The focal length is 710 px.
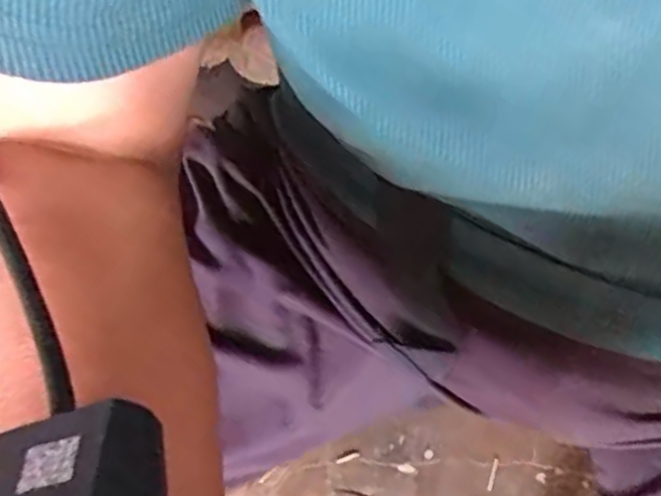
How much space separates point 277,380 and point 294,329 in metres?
0.03

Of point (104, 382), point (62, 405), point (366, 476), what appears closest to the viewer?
point (62, 405)

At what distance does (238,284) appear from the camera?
12.86 inches

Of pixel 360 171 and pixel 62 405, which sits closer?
pixel 62 405

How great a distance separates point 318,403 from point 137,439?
0.21 metres

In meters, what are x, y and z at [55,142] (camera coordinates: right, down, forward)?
(-0.077, -0.030, 0.215)

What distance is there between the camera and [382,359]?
1.200 feet

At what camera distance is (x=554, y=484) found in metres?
0.68

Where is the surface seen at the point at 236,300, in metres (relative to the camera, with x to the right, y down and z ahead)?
(-0.041, 0.024, 0.328)

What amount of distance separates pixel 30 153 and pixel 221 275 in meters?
0.12

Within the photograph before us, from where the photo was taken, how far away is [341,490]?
0.72m

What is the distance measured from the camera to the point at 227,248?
0.32 m

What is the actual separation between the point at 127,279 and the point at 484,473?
582 millimetres

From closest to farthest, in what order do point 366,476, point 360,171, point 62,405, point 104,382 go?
point 62,405 < point 104,382 < point 360,171 < point 366,476

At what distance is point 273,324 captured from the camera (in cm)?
33.3

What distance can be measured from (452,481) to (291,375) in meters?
0.43

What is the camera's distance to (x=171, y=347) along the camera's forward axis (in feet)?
0.72

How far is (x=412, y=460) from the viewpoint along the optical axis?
2.365 ft

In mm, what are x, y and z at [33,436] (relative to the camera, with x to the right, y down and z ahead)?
(-59, 38, 151)

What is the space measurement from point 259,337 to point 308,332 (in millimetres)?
24

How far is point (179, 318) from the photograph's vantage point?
0.23 metres

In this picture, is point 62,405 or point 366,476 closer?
point 62,405

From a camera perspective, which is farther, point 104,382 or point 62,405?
point 104,382
